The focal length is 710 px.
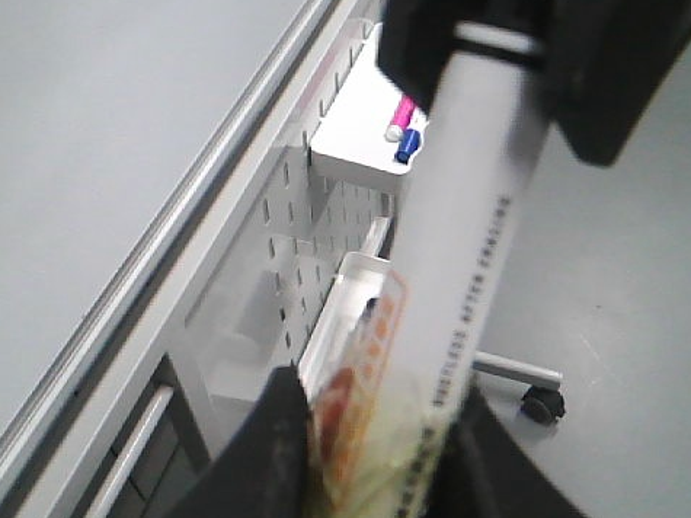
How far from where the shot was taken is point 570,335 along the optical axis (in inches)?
51.51

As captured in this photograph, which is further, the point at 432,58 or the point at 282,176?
the point at 282,176

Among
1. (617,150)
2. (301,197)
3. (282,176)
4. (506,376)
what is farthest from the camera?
(506,376)

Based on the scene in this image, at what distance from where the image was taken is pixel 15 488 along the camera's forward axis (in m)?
0.310

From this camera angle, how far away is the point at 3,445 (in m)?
0.285

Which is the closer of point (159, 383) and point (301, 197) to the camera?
point (159, 383)

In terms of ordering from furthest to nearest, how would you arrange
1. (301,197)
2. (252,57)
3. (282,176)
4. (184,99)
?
(301,197) > (282,176) > (252,57) > (184,99)

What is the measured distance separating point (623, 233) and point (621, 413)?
1.336 feet

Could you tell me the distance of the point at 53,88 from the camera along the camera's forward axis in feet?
0.860

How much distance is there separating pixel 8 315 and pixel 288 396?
200 mm

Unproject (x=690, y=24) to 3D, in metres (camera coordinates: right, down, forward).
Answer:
(0.037, -0.025, 0.075)

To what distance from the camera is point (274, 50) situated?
434mm

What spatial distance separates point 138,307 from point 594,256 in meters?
1.207

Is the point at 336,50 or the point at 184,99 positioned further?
the point at 336,50

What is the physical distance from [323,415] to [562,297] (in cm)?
133.2

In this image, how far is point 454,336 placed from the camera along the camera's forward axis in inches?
3.52

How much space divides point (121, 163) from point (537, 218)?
127.5 cm

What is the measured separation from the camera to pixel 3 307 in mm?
263

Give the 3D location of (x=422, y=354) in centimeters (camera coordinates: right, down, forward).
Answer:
(1.0, 1.2, 9.0)

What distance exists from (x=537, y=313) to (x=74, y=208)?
1.156m

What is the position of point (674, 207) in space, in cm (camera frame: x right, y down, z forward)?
(69.4, -10.9, 149.5)

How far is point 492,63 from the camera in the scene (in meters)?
0.083

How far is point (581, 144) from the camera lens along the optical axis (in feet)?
0.268
